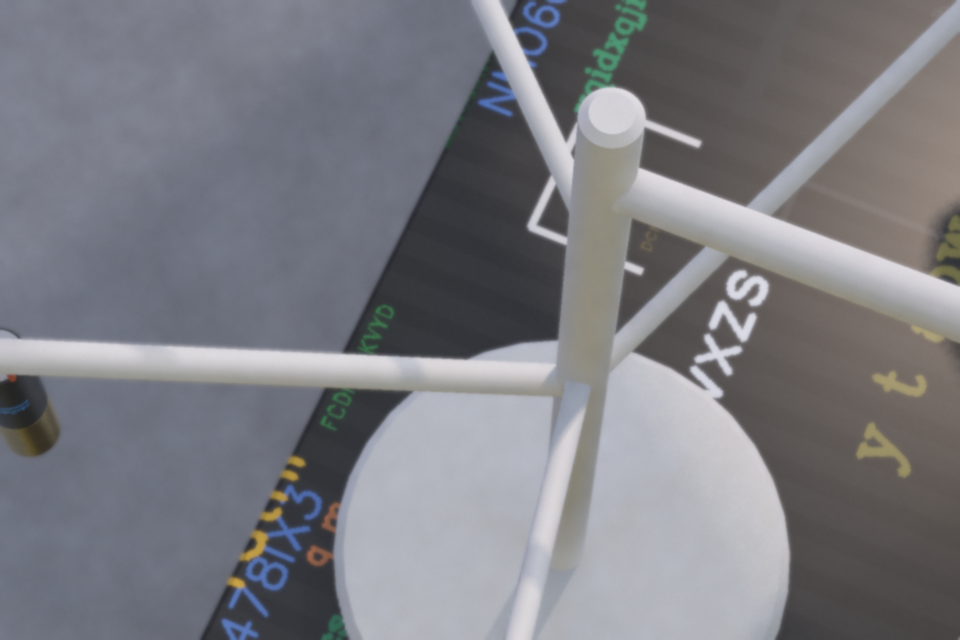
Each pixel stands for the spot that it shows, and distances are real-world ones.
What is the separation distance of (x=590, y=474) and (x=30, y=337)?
1.024 metres

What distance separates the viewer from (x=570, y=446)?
56.6 cm

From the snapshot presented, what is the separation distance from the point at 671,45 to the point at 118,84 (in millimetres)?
940

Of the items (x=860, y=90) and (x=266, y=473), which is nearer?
(x=860, y=90)

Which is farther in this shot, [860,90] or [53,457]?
[53,457]

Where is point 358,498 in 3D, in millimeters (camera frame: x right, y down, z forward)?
(-36, 53, 732)

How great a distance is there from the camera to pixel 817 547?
741 mm

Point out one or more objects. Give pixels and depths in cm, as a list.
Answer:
- battery [26,412]: 57.7 cm

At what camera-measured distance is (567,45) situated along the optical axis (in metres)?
0.805

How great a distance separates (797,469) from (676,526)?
4.7 cm

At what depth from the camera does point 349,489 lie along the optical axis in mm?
735

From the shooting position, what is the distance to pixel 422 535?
2.387ft

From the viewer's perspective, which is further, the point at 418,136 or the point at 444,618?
the point at 418,136

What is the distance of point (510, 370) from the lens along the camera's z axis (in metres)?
0.587

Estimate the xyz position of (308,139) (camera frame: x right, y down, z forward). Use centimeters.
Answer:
(-11.6, -12.2, 167.5)

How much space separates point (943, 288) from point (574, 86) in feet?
1.159

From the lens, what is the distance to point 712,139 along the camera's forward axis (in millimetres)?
793

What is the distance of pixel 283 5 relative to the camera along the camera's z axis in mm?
1714
